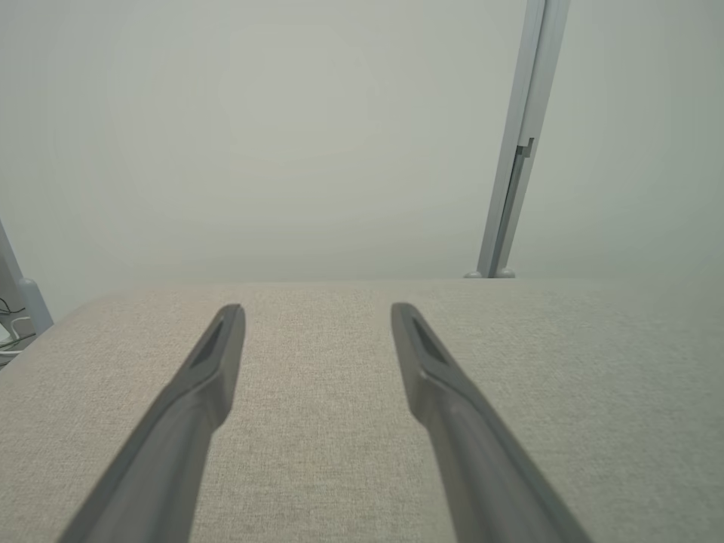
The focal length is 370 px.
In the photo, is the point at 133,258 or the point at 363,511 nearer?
the point at 363,511

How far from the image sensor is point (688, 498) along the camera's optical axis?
0.713 feet

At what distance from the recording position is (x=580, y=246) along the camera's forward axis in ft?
2.668

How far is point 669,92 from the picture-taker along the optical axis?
696mm

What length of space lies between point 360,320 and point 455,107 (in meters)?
0.473

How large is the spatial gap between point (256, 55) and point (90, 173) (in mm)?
374

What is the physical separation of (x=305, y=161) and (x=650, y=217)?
708 millimetres

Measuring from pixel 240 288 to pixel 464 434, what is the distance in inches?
16.47

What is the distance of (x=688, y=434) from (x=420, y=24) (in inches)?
24.93

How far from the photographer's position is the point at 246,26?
0.581 metres

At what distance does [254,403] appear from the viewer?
0.869 ft

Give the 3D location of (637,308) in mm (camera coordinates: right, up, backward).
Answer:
(305, -41, -428)

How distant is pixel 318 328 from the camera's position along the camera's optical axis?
359 millimetres

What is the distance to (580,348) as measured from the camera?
13.54 inches

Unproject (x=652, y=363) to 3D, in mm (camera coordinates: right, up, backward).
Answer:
(250, -79, -329)

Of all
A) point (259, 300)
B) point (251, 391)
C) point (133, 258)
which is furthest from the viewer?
point (133, 258)

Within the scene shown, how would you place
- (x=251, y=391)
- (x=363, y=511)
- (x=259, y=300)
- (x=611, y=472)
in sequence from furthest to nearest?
1. (x=259, y=300)
2. (x=251, y=391)
3. (x=611, y=472)
4. (x=363, y=511)

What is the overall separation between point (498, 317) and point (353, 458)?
0.227 meters

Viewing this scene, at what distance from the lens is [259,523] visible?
19.0cm

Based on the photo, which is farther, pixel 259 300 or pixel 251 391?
pixel 259 300

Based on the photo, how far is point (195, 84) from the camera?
605 millimetres

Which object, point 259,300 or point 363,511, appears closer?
point 363,511

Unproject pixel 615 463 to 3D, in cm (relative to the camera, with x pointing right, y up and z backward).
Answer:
(16.0, -12.1, -23.6)
